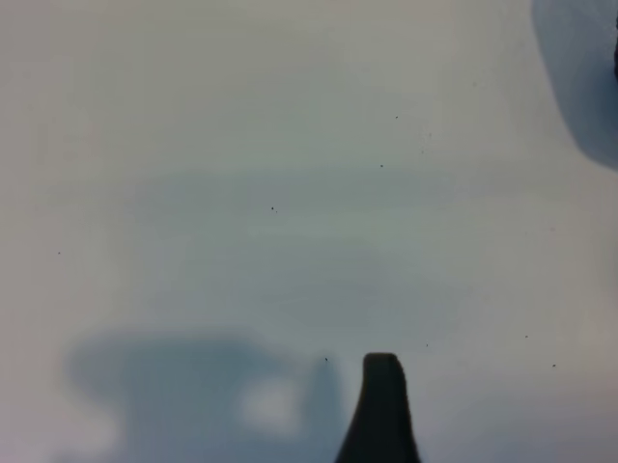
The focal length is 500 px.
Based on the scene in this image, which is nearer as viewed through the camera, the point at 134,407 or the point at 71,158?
the point at 134,407

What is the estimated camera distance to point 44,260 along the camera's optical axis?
32.7 centimetres

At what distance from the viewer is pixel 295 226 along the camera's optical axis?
1.107 ft

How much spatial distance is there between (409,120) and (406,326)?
16.0 centimetres

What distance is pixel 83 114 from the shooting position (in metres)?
0.38

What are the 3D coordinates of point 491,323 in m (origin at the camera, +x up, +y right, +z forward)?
(-0.064, 0.107, 0.305)

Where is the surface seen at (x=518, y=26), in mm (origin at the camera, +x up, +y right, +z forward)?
(164, 172, 427)

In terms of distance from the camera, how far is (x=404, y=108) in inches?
15.14

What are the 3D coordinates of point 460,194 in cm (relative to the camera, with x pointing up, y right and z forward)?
(1.7, 10.1, 34.8)

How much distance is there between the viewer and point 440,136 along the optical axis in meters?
0.37

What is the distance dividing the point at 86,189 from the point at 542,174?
32.2cm

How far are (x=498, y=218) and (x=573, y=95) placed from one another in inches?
5.23

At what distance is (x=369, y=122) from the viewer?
1.242 feet

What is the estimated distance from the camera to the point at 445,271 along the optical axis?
0.32 metres

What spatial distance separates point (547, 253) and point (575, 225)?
31mm

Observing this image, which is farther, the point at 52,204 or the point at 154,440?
the point at 52,204

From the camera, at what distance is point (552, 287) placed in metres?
0.32

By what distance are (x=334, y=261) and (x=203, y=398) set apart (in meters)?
0.11

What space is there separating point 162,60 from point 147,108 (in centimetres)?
5.0

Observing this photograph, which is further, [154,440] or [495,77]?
[495,77]

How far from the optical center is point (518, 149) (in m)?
0.37
